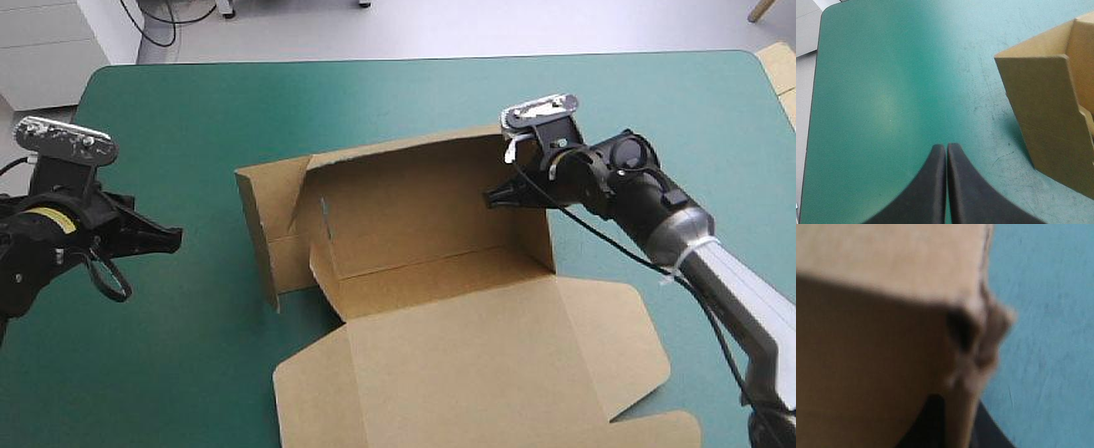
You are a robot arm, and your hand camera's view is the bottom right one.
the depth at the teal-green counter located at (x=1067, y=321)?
25.8 centimeters.
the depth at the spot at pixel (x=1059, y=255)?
26.9 centimeters.
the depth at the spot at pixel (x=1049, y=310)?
25.9 centimeters.
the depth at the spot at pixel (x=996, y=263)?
26.5 centimeters.
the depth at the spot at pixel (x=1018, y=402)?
24.3 centimeters.
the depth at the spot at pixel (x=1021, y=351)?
25.1 centimeters.
